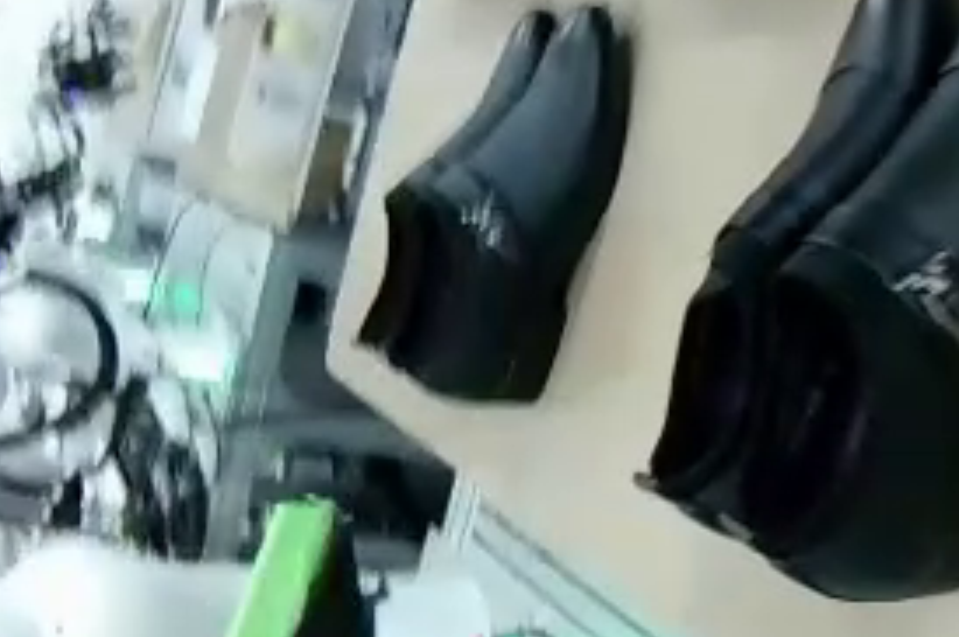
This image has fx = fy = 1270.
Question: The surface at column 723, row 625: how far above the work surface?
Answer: It's 0.000m up.

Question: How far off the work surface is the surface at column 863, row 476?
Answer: Its height is 0.079m.

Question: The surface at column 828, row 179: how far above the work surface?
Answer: Its height is 0.064m.

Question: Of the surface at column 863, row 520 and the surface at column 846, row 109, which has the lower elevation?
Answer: It's the surface at column 846, row 109.

